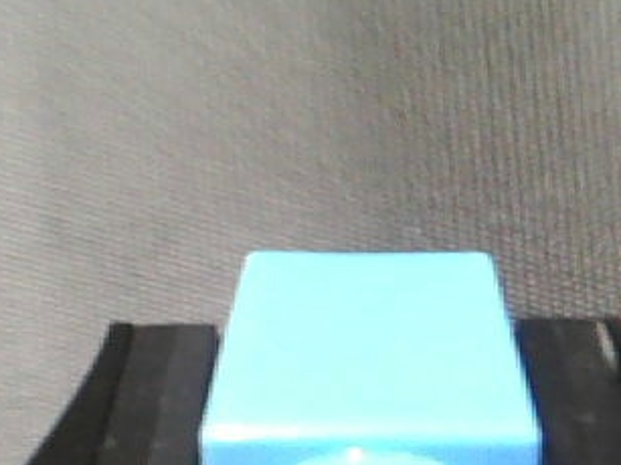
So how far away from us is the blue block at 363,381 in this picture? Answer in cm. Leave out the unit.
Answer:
8.9
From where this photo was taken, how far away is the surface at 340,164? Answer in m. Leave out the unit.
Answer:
0.221
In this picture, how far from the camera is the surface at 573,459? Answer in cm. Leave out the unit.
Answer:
8.7
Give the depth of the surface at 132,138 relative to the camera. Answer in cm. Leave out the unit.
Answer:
22.6
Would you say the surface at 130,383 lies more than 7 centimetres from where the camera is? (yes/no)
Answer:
yes
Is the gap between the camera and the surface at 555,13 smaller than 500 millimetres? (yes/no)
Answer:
yes
